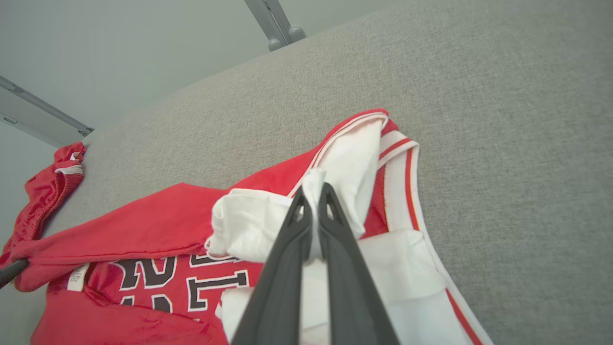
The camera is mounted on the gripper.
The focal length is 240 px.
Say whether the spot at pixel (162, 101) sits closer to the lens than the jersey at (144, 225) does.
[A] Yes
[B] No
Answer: B
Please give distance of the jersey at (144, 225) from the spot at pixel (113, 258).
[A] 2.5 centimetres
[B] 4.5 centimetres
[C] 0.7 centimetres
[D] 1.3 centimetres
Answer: B
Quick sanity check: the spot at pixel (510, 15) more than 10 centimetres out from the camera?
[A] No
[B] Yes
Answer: B
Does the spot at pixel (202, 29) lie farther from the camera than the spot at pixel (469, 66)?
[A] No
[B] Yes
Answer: B
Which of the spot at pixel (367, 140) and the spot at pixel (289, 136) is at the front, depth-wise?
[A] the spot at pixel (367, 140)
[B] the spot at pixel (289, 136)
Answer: A
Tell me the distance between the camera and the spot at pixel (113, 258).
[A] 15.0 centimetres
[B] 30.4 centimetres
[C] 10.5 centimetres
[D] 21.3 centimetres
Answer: D
